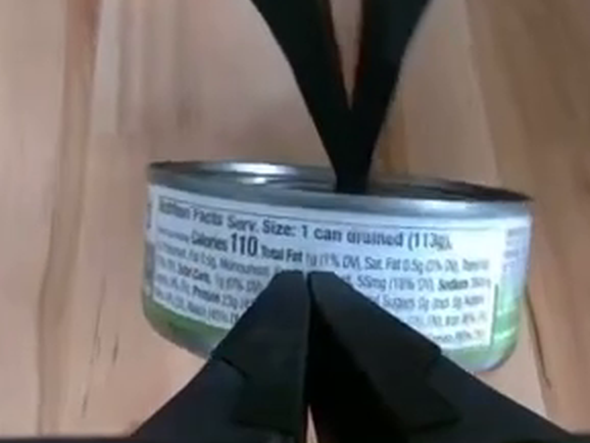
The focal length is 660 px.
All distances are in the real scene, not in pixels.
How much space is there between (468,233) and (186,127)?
0.12m

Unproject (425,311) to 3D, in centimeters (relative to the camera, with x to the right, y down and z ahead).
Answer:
(2.3, 1.6, 12.3)

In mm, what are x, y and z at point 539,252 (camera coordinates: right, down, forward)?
(70, 9, 195)

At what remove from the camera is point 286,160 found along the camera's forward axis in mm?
212

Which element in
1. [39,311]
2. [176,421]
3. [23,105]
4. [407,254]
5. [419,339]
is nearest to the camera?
[176,421]

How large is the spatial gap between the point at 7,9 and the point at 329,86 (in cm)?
15.1

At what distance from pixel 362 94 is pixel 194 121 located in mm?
72

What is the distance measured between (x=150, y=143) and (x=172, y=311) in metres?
0.10

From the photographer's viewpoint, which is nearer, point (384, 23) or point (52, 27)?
point (384, 23)

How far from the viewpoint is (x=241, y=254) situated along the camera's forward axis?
0.408ft

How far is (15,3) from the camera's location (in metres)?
0.24

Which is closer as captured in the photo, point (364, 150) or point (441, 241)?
point (441, 241)

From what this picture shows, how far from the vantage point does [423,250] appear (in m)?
0.12

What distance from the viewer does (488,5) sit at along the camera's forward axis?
0.748ft

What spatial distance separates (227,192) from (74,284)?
3.86 inches

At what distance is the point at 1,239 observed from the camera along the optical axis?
0.21m

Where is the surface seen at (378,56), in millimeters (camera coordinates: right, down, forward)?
(20, -40, 161)

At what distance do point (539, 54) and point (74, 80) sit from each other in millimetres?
159

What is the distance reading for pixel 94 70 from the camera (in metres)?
0.23

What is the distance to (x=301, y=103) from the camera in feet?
0.72

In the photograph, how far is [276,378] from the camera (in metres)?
0.07

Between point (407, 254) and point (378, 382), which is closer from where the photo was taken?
point (378, 382)

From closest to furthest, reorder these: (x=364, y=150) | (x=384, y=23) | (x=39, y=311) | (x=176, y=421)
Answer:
(x=176, y=421)
(x=384, y=23)
(x=364, y=150)
(x=39, y=311)
